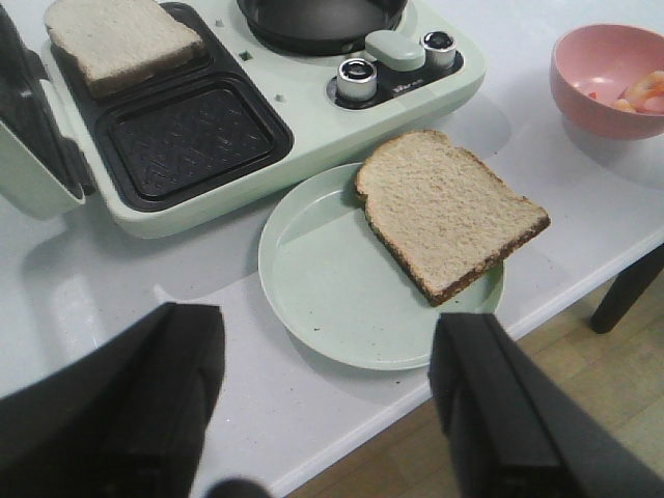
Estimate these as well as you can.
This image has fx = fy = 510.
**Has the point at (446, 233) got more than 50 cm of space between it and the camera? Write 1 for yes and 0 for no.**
0

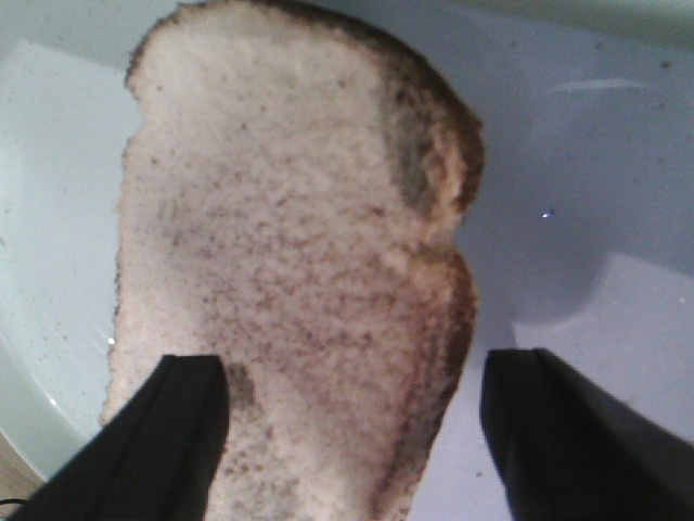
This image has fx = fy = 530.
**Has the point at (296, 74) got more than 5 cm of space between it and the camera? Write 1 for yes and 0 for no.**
1

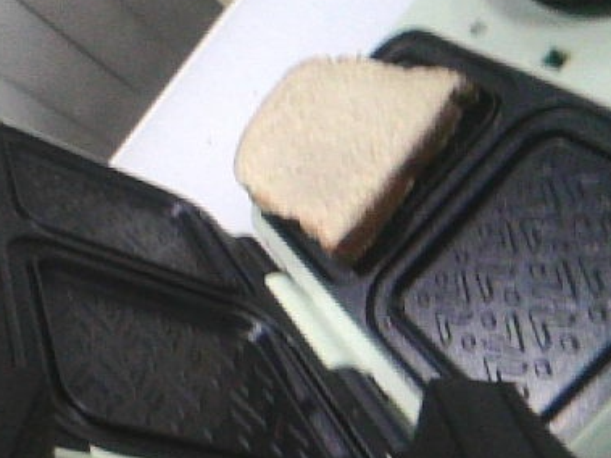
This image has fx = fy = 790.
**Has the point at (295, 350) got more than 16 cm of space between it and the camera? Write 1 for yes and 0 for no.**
1

